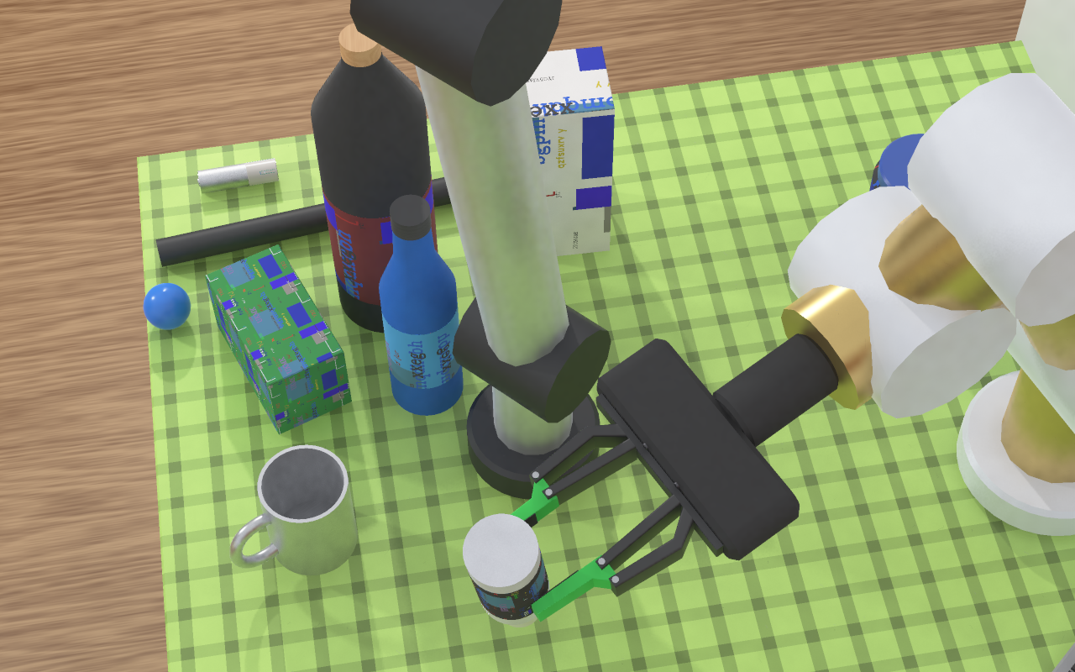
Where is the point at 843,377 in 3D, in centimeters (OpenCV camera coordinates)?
(20.3, 2.8, 124.4)

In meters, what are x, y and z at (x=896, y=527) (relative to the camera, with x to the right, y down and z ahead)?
(0.284, 0.151, 1.487)

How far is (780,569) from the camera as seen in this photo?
1466 millimetres

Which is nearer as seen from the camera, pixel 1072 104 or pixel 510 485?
pixel 510 485

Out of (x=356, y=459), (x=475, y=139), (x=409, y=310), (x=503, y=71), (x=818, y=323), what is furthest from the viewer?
(x=356, y=459)

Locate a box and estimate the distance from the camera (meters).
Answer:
[279,338], 1.508 meters

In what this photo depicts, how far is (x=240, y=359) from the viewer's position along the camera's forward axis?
156.3 cm

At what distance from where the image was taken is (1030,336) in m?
1.319

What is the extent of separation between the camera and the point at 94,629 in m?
2.279

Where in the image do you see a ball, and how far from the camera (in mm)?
(166, 306), 1574 mm

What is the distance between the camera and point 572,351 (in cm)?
136.9

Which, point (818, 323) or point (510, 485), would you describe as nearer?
point (818, 323)

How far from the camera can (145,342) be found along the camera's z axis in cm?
252.6

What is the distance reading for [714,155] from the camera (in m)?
1.713

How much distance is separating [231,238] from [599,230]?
0.320 meters

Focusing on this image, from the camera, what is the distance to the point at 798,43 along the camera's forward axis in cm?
283.7

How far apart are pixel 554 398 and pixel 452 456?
17.1 cm

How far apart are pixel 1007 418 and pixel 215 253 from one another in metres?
0.684

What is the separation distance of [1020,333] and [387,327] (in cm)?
48.1
